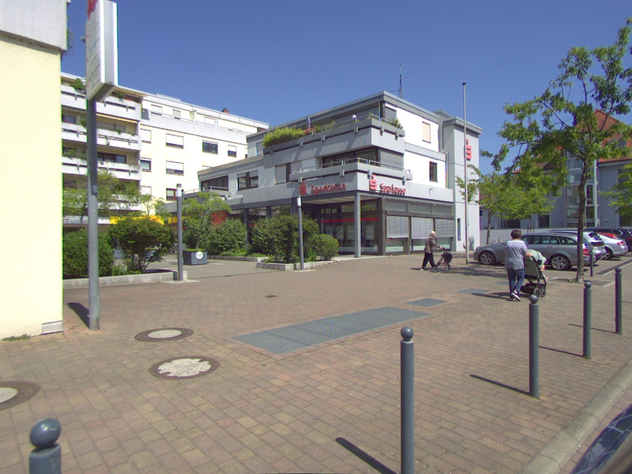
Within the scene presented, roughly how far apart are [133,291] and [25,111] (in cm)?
554

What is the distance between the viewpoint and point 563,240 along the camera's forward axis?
52.0 feet

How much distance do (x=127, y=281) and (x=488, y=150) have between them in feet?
41.0

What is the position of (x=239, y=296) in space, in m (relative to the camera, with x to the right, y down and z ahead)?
(-1.71, 1.29, 8.74)

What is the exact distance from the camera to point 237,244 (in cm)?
2467

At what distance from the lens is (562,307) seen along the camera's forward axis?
799 centimetres

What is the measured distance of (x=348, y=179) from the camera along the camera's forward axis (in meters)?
21.1

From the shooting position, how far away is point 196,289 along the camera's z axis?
9988 millimetres

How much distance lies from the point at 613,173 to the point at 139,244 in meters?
37.8

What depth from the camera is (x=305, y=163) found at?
26287 mm

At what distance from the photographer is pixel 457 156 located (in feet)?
94.3

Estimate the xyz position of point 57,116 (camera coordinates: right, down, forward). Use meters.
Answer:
(-3.68, -1.65, 5.46)

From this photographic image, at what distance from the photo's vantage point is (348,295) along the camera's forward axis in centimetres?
910

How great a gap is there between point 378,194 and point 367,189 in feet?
3.87

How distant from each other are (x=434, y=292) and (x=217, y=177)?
27745 mm

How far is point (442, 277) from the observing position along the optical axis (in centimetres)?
1298

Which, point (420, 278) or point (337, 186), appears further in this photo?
point (337, 186)

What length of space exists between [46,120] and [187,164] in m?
37.2

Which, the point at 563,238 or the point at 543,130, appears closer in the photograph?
the point at 543,130

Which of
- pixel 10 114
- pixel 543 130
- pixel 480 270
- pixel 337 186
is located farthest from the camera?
pixel 337 186

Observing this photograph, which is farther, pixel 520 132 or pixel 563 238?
pixel 563 238

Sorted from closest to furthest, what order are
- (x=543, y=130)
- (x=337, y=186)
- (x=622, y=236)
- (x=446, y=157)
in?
(x=543, y=130) → (x=337, y=186) → (x=622, y=236) → (x=446, y=157)

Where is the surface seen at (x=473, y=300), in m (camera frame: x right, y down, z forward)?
(3.40, 1.33, 8.63)
